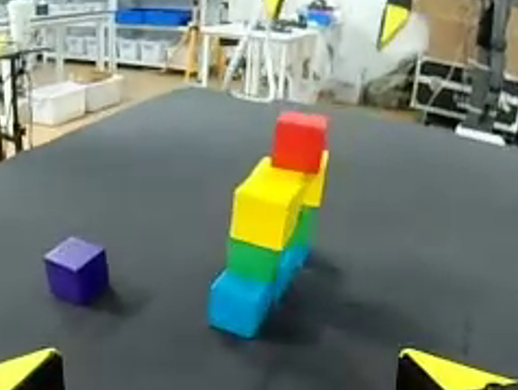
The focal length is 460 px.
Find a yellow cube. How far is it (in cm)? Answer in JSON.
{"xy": [268, 199], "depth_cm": 24.3}
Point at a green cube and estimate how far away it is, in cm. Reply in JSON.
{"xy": [255, 264], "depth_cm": 26.7}
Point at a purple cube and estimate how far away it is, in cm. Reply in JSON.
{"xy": [75, 266], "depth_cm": 27.1}
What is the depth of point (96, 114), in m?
3.300
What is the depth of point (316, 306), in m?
0.302
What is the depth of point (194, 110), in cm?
72.3
